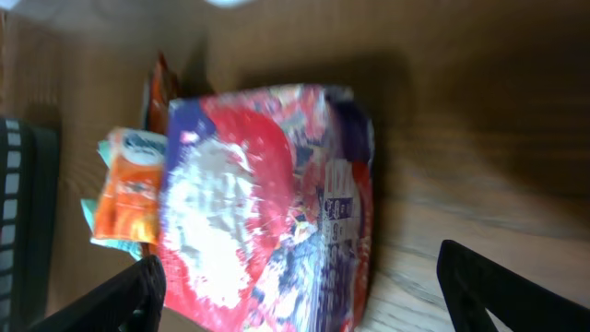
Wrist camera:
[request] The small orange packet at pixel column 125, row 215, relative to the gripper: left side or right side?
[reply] left
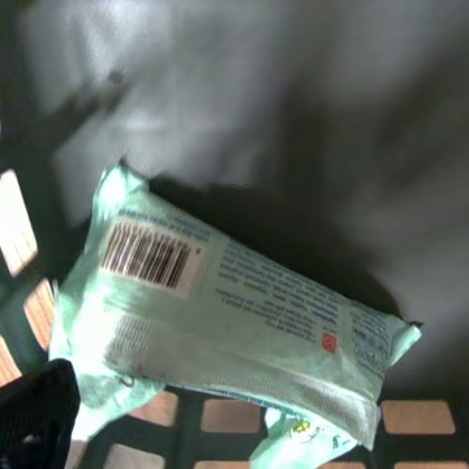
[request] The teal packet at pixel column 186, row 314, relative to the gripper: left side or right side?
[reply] left
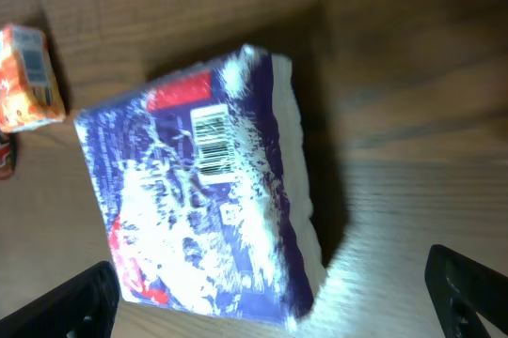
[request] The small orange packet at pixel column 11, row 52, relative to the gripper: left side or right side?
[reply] left
